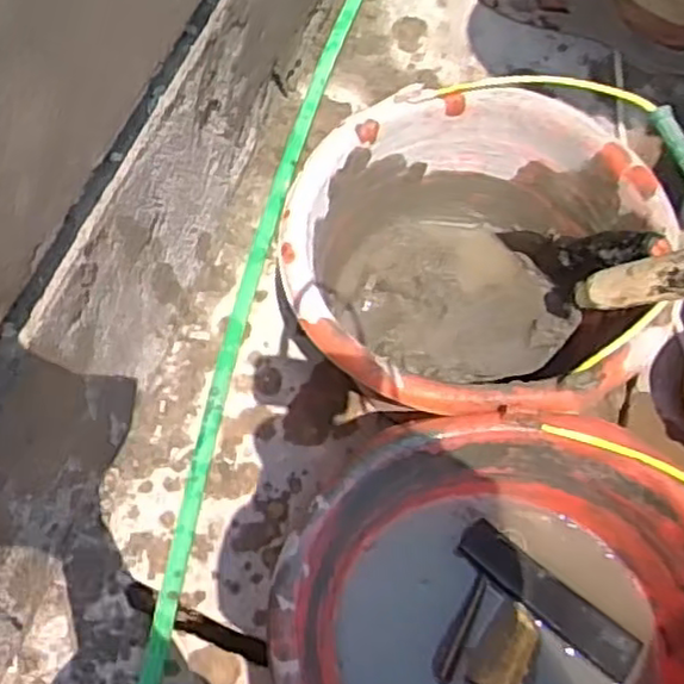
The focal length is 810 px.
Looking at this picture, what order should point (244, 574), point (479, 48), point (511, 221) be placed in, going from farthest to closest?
1. point (479, 48)
2. point (511, 221)
3. point (244, 574)

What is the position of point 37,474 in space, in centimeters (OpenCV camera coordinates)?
(-22.7, 9.9, 58.8)

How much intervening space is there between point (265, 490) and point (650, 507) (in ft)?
1.071

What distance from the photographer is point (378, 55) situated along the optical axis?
985mm

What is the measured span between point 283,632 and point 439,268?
378 millimetres

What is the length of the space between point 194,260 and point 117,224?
0.214 meters

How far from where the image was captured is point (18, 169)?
419mm

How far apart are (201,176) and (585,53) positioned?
0.524 meters

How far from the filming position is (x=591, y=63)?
0.992 m

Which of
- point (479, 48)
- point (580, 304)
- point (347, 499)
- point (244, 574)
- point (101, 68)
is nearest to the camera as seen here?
point (101, 68)

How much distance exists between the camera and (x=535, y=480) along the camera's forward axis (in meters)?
0.610

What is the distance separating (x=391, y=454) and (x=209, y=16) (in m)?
0.364

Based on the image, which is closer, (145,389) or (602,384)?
(602,384)

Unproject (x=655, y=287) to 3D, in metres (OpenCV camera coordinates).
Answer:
(0.221, -0.038, 0.596)

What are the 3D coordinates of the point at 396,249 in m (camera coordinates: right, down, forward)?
(0.049, -0.085, 0.767)

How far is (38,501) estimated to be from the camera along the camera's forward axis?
1.989 feet

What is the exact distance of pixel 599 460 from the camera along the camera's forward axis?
1.828 ft

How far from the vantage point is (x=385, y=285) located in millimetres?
749

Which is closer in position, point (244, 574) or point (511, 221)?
point (244, 574)

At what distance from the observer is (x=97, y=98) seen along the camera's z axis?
471 millimetres

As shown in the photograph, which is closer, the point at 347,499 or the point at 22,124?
the point at 22,124

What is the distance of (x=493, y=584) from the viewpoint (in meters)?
0.590

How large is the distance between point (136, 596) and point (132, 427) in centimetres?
15.4
